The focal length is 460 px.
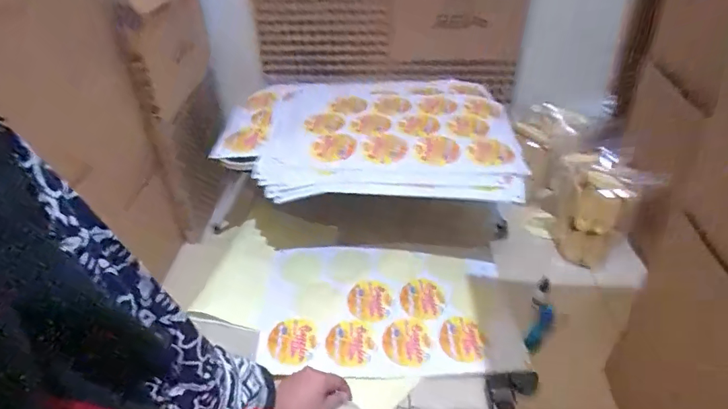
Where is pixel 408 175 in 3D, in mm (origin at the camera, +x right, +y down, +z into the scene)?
(84, -55, 882)

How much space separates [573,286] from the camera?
39.63 inches

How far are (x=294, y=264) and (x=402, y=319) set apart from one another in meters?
0.30

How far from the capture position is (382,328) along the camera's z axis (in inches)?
35.46

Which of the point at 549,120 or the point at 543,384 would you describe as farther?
the point at 549,120

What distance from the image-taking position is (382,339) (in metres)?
0.86

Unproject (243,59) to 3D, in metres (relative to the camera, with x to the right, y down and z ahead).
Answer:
(-0.318, -0.382, 1.215)

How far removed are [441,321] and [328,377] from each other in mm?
339

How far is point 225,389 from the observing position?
419 mm

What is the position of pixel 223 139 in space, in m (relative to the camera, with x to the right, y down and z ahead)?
(-0.311, -0.143, 1.019)

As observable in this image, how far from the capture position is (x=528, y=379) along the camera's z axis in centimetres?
76.2

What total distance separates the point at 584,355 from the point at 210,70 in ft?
3.13

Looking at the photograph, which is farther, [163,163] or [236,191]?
[236,191]

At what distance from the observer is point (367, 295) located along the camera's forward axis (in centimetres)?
94.7

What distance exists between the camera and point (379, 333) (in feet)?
2.90

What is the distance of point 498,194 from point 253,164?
0.48m

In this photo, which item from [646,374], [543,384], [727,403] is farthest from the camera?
[543,384]

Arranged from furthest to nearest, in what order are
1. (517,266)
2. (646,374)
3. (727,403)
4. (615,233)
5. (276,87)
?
(276,87) → (517,266) → (615,233) → (646,374) → (727,403)

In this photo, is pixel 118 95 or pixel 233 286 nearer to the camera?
pixel 118 95

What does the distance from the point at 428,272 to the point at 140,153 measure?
64.2 cm

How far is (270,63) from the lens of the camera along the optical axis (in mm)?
1228

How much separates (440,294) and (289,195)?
1.223ft

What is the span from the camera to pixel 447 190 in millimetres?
861
